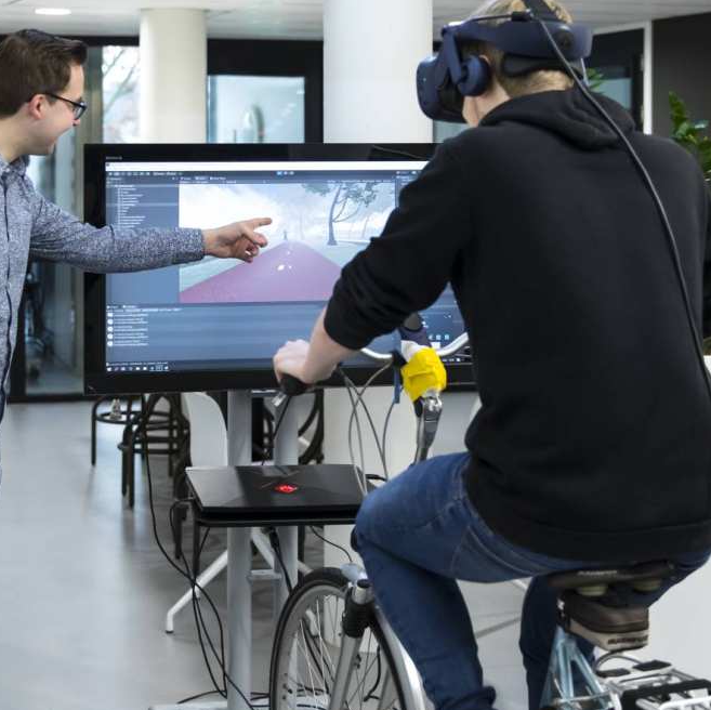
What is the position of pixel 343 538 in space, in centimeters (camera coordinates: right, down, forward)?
(-4, 58, 495)

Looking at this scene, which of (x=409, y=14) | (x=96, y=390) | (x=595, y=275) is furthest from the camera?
(x=409, y=14)

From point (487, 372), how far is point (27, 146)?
1.19 metres

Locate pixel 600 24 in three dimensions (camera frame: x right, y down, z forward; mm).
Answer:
(1542, -2084, 9857)

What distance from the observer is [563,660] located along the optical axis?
2264mm

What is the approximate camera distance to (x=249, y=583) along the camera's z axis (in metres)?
3.66

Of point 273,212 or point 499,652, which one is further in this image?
point 499,652

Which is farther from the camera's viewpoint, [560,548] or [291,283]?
[291,283]

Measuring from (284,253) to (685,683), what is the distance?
1.86m

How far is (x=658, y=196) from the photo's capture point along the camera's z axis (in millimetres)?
2136

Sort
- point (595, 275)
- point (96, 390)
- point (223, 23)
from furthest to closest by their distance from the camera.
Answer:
point (223, 23) → point (96, 390) → point (595, 275)

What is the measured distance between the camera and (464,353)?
383 centimetres

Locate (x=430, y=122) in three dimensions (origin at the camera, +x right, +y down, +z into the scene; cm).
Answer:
(24, -76, 508)

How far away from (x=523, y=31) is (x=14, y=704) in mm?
2824

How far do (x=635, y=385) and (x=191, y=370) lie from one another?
1.74m

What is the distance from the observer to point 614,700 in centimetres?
217

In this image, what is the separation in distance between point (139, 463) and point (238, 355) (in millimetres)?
4944

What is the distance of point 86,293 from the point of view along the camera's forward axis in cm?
360

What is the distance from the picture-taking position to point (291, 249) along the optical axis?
3.72 metres

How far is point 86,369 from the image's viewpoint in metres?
3.60

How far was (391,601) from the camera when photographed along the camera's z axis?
96.4 inches

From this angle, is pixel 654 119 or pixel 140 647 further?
pixel 654 119

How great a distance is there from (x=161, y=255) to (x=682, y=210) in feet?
5.03
